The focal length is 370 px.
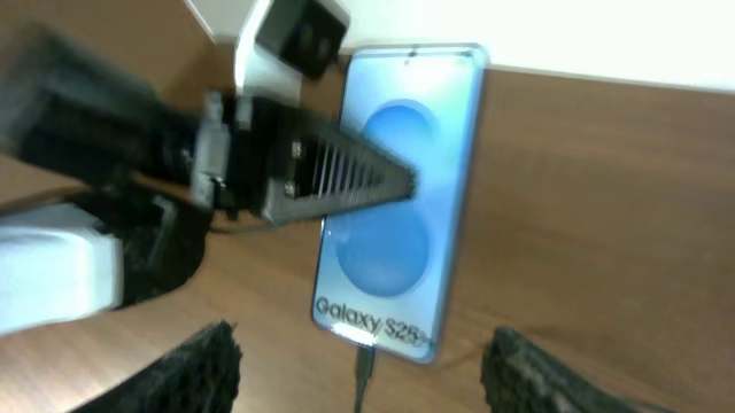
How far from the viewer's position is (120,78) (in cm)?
20.9

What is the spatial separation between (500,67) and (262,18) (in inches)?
19.03

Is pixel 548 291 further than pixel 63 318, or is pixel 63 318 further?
pixel 548 291

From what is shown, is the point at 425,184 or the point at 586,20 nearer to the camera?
the point at 425,184

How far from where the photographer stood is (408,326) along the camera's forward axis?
191 mm

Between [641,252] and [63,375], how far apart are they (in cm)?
74.9

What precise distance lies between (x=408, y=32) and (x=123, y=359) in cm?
64.4

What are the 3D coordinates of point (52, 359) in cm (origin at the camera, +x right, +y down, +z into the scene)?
(-45.0, 22.2, 53.3)

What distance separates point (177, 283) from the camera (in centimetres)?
26.0

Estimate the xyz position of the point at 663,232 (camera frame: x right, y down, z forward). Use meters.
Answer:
(0.326, 0.029, 0.402)

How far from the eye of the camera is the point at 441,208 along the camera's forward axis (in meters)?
0.184

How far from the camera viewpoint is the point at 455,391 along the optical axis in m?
0.378

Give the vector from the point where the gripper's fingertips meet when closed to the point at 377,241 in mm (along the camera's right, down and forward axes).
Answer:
(7, -16, 105)

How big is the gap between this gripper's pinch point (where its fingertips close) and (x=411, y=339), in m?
0.104

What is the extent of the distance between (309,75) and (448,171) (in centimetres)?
10.8

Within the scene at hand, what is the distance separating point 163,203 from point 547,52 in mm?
531

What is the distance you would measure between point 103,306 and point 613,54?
2.005ft

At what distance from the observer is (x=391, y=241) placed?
19.6 cm

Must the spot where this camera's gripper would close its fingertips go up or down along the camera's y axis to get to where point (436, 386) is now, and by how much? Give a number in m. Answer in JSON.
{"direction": "down", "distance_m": 0.152}

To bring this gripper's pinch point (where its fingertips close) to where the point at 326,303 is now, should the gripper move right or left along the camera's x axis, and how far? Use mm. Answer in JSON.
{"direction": "left", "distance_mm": 21}

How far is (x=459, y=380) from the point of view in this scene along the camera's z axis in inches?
15.03

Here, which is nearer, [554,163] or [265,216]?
[265,216]

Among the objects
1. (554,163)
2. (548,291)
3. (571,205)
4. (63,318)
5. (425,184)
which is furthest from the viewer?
(554,163)

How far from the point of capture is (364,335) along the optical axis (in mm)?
203

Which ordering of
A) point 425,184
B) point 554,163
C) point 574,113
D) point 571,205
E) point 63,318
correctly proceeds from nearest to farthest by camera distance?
point 425,184, point 63,318, point 571,205, point 554,163, point 574,113

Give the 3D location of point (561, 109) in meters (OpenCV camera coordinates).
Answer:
(0.277, -0.135, 0.521)

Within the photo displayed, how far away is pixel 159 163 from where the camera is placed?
0.247 metres
